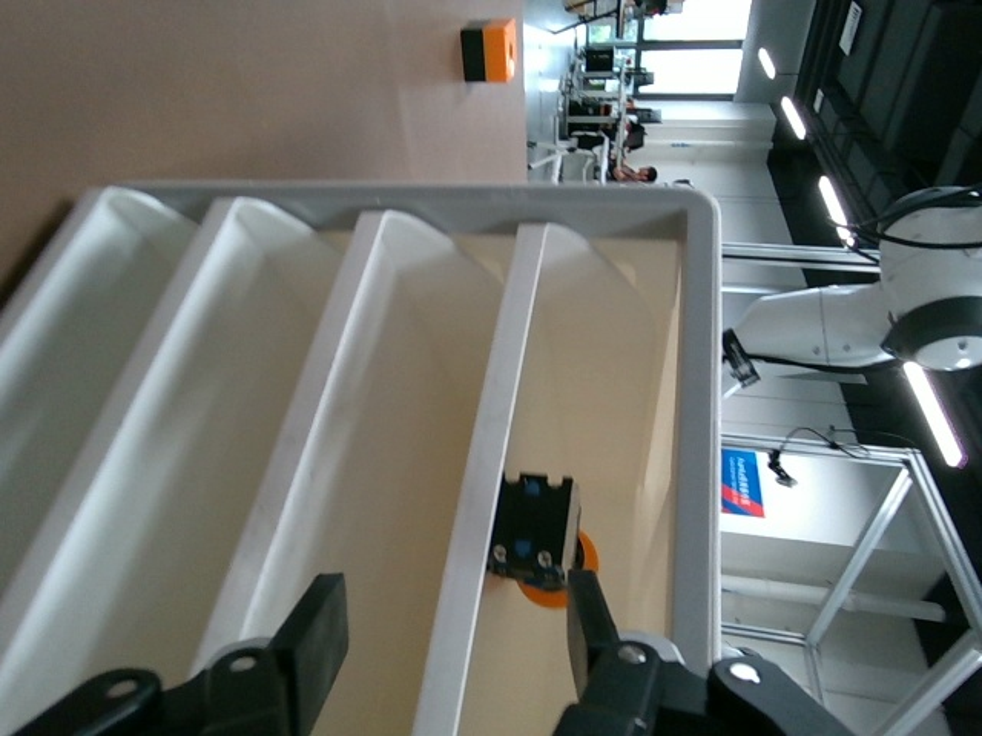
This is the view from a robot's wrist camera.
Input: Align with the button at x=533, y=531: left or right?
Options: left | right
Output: right
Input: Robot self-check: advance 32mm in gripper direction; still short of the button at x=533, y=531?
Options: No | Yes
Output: Yes
